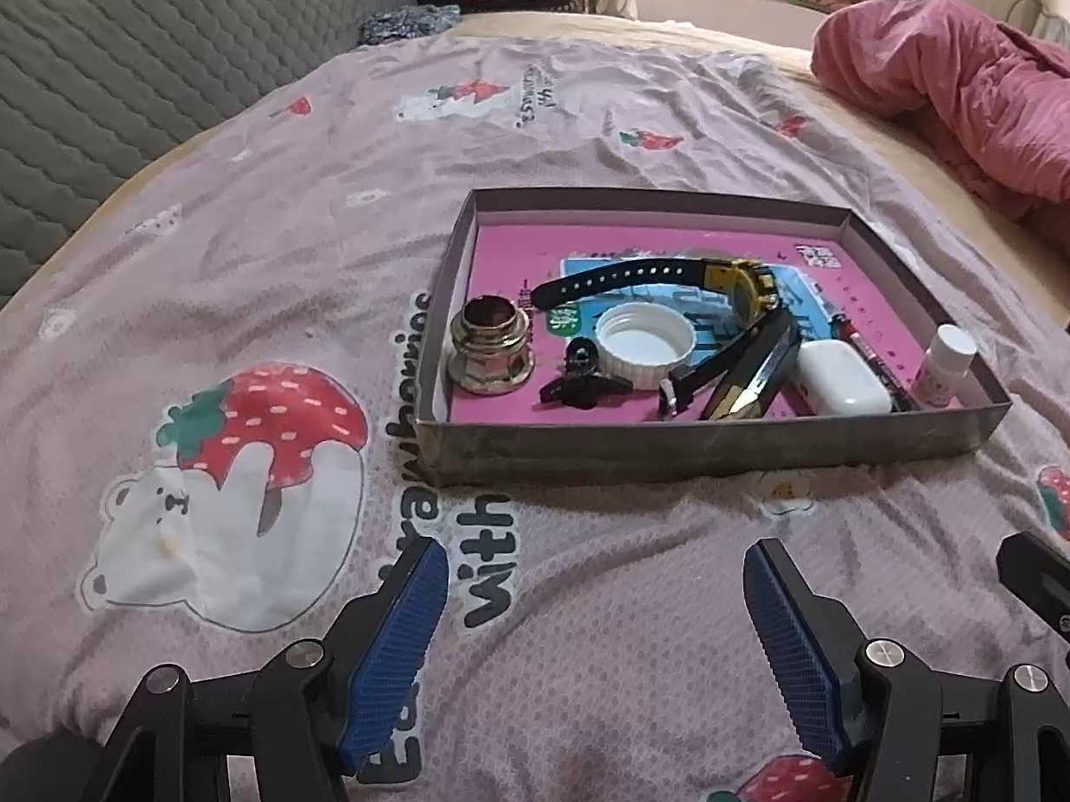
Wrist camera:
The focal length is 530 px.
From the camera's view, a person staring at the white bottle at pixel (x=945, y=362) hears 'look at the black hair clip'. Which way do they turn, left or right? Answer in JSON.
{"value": "left"}
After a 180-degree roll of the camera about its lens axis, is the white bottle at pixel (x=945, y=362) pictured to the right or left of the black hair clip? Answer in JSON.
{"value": "left"}
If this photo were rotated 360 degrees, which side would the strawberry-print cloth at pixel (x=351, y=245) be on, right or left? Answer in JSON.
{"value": "left"}
